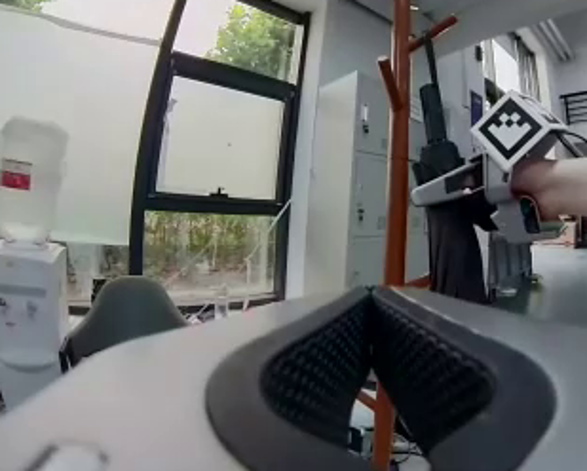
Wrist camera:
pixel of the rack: (397, 95)
